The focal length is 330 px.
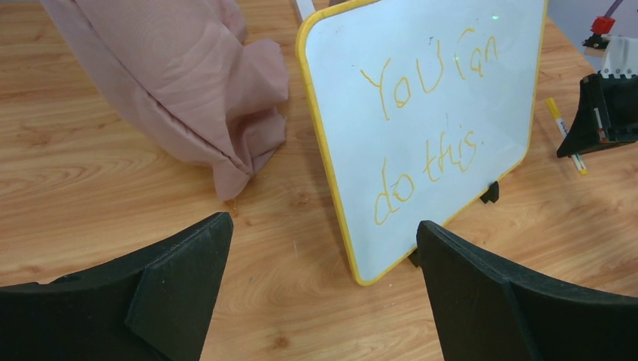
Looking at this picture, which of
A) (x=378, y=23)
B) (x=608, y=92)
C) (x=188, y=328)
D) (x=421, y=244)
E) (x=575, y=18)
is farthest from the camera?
(x=575, y=18)

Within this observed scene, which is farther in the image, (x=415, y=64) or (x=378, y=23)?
(x=415, y=64)

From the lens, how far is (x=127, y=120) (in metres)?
0.273

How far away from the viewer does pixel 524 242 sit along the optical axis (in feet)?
1.485

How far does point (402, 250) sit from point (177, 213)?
0.889 ft

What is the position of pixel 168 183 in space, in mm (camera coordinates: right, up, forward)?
(-197, 1, 408)

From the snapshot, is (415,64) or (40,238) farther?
(40,238)

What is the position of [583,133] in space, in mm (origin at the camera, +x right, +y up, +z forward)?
(376, 73, 466)

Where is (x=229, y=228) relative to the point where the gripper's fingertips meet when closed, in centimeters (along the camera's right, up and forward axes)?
(-4.3, -0.2, 0.0)

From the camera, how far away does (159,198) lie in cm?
39.7

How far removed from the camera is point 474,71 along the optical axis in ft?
1.129

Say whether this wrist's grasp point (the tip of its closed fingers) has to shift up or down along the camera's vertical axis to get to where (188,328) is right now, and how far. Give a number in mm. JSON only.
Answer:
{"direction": "down", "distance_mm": 29}

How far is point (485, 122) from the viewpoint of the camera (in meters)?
0.391

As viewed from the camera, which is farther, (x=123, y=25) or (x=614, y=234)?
(x=614, y=234)

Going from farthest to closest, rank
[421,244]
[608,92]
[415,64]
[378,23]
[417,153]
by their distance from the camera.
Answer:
[608,92] → [417,153] → [415,64] → [378,23] → [421,244]

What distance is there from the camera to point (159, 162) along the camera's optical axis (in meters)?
0.418

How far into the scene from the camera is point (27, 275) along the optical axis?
1.100 ft

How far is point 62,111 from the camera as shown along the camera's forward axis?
16.86 inches

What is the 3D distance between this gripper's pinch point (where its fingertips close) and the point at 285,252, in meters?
0.255

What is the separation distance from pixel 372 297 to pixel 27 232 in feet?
1.292

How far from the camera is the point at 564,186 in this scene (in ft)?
1.688

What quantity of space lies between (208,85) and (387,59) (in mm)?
146

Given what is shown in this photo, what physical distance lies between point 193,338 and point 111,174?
1.217 ft

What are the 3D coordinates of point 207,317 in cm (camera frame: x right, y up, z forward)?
(-4.4, -5.0, 12.2)

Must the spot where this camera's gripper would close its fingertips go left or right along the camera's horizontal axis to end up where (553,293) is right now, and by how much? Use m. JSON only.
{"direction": "right", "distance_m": 0.048}

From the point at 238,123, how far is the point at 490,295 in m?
0.340
